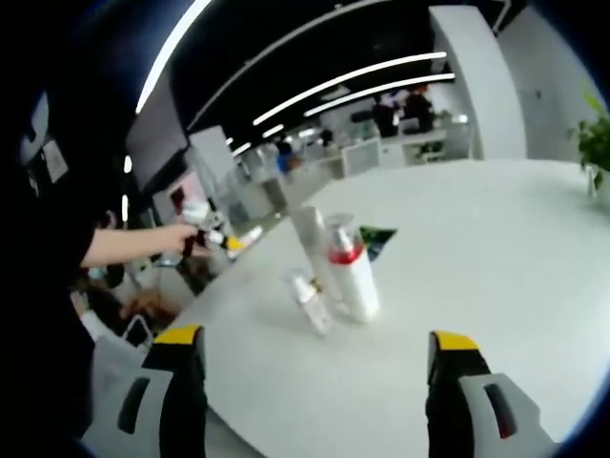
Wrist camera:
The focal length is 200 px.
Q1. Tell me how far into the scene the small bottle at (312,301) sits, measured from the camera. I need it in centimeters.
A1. 25.6 cm or so.

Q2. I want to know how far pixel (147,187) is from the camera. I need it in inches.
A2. Looks like 26.8 in.

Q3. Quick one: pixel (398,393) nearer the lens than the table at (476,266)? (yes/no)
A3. Yes

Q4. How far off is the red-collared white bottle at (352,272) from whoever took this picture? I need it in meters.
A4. About 0.235 m.

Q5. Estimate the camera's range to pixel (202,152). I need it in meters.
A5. Its depth is about 3.717 m.

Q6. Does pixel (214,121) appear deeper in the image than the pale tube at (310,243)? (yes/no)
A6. Yes

